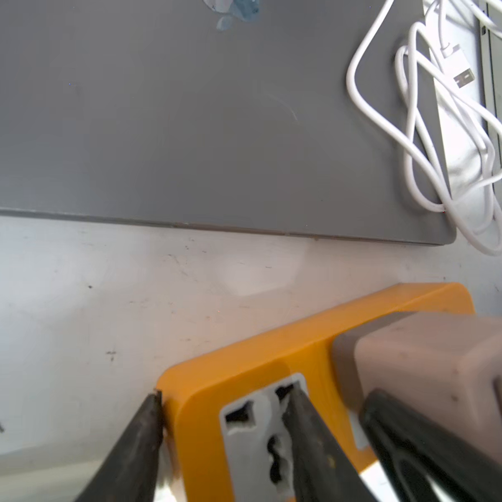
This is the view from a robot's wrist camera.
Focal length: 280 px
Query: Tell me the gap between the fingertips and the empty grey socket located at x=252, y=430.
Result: 1.3 cm.
